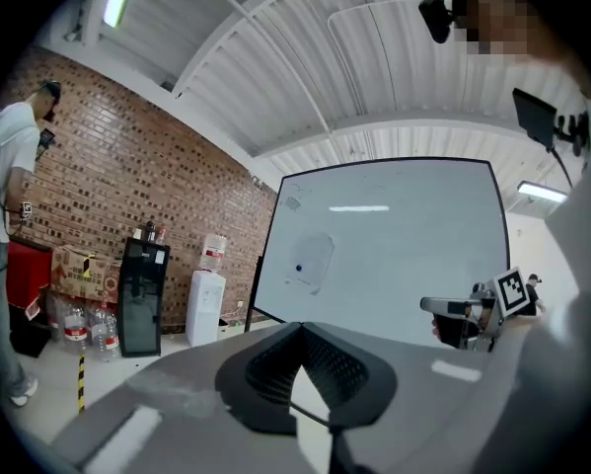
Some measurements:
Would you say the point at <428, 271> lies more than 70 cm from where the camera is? no
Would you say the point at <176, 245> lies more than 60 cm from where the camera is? yes
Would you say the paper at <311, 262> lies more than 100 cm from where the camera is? no
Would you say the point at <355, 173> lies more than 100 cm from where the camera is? no
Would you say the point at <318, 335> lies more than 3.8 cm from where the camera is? yes
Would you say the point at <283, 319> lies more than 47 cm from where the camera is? yes
